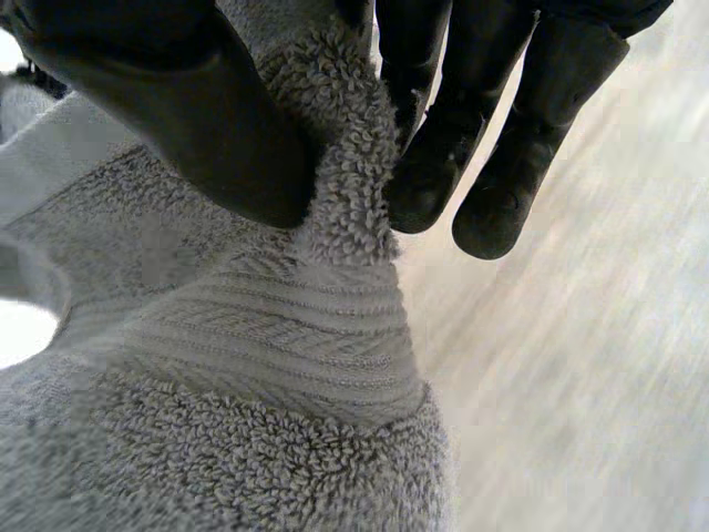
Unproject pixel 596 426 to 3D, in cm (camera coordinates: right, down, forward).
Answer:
(29.6, 19.7, 52.0)

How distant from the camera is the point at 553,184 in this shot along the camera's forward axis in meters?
0.665

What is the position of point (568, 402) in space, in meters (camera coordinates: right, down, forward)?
(0.272, 0.175, 0.541)

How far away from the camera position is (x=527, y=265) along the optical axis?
634 millimetres

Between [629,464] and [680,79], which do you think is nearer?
[629,464]

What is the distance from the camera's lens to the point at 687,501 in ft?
1.518

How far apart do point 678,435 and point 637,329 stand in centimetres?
12.7

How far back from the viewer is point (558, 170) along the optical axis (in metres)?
0.668

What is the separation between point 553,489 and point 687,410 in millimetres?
180

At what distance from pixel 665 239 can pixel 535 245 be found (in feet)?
0.538

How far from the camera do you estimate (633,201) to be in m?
0.618

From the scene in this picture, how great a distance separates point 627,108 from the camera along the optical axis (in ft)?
2.165

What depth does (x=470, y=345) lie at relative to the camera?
2.009ft

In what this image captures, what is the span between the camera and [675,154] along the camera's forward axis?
618mm

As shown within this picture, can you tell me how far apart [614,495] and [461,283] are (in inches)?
12.38

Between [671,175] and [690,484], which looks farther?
[671,175]

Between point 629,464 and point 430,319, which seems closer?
point 629,464

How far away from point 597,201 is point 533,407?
31.4cm

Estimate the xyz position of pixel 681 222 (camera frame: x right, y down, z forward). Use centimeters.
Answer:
(45.0, -5.5, 58.7)

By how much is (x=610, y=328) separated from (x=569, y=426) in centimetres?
13.9

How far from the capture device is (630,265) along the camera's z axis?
58.9 centimetres
